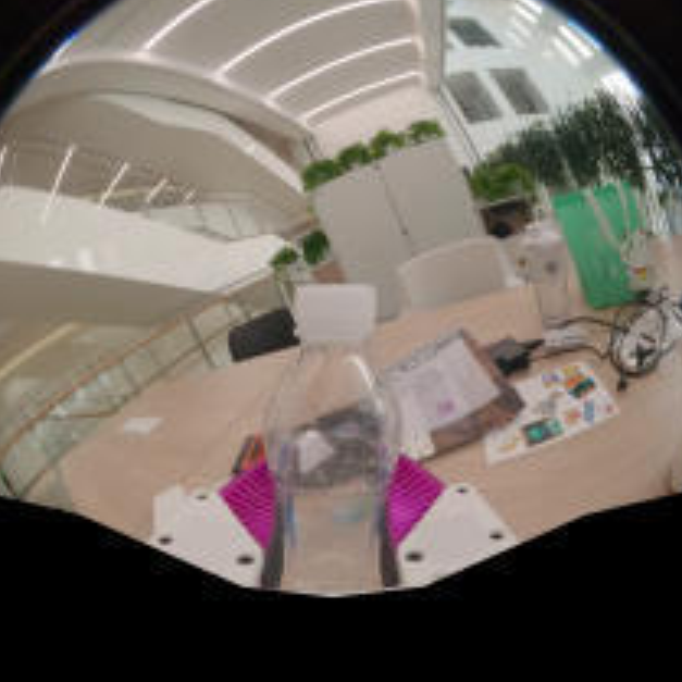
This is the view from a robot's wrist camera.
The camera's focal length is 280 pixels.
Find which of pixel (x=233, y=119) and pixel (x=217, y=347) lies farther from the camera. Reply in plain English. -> Seen from the camera, of pixel (x=233, y=119) and pixel (x=217, y=347) the further one is pixel (x=233, y=119).
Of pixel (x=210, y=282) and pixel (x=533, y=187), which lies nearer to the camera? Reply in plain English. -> In the depth comparison of pixel (x=210, y=282) and pixel (x=533, y=187), the closer one is pixel (x=533, y=187).
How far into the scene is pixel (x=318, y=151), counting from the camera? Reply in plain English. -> Pixel (x=318, y=151) has a depth from the camera of 687 centimeters.
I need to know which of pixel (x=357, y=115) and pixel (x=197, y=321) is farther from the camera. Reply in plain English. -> Between pixel (x=357, y=115) and pixel (x=197, y=321), the one lying at greater depth is pixel (x=357, y=115).
